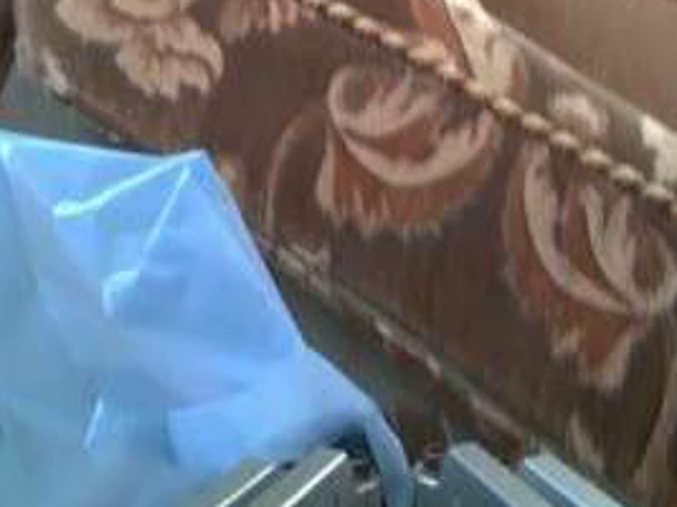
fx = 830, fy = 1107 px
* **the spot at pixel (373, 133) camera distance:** 64.9cm
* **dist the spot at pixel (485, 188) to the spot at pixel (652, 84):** 90.5cm
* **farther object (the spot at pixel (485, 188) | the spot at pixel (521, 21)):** the spot at pixel (521, 21)
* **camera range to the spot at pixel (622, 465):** 59.1cm
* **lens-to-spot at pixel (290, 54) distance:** 66.9cm
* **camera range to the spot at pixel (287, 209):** 66.3cm
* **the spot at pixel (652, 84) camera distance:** 140.3cm
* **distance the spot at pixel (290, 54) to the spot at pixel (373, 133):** 8.7cm
